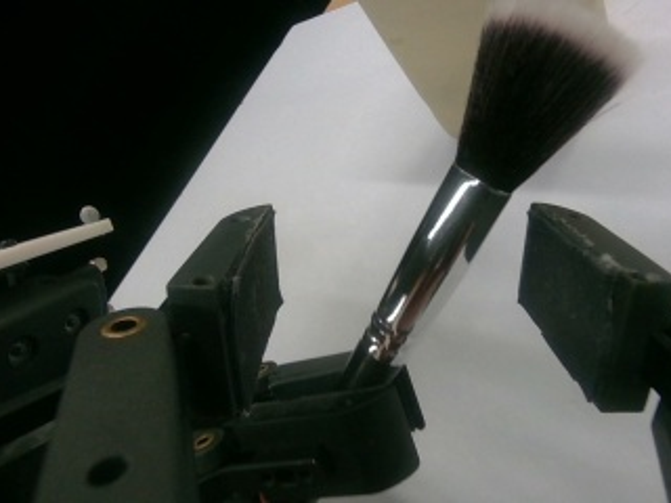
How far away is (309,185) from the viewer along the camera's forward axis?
34.8 centimetres

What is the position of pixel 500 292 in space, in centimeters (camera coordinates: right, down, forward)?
(7.6, 1.9, 20.4)

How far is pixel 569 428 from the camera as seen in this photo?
0.521 feet

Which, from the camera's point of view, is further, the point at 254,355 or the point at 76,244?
the point at 76,244

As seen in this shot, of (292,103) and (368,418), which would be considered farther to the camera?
(292,103)

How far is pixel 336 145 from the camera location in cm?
35.4

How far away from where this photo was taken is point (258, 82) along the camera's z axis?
51.9 cm

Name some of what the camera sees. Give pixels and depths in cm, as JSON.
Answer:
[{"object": "bristles", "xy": [533, 95], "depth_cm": 8.0}, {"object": "silver ferrule", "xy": [439, 260], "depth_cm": 9.9}]

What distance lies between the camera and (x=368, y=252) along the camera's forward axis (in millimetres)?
272

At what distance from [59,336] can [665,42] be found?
0.29m

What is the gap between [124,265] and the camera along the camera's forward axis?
1.770 ft

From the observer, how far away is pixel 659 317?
0.224 ft

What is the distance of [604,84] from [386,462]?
8.8 centimetres

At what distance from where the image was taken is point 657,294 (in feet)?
0.22

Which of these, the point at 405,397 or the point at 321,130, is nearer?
the point at 405,397

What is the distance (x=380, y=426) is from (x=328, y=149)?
285 mm

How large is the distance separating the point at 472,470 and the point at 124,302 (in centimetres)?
35.9

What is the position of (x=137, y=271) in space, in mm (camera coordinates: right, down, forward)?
(-190, 19, 454)
